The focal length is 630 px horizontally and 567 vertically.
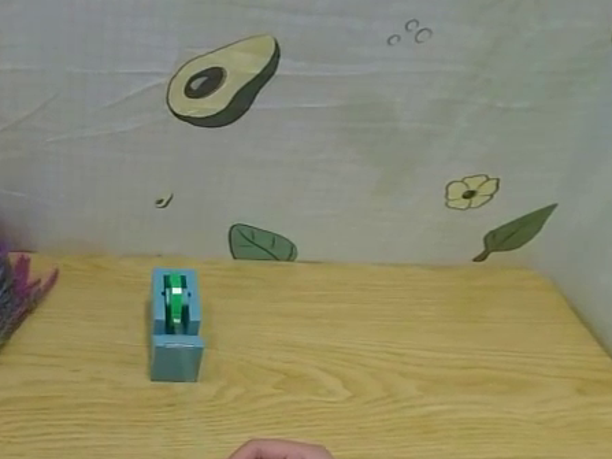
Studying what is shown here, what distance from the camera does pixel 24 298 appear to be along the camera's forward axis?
0.583 meters

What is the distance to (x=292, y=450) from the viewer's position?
0.399 metres

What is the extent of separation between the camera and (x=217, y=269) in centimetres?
71.9

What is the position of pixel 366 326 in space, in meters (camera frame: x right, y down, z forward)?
(0.061, 0.114, 0.691)

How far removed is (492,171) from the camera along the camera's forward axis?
27.84 inches

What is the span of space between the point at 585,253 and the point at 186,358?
1.601 ft

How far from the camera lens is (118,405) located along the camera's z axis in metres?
0.524

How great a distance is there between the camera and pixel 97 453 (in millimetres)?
480

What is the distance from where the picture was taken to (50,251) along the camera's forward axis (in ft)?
2.221

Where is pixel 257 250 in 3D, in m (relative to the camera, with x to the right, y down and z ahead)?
(-0.056, 0.027, 0.736)

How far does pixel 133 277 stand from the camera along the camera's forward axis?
679mm

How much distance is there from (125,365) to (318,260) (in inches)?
11.55

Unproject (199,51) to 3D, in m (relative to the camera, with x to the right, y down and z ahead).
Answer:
(-0.089, -0.165, 0.528)

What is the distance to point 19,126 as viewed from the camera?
0.548 metres
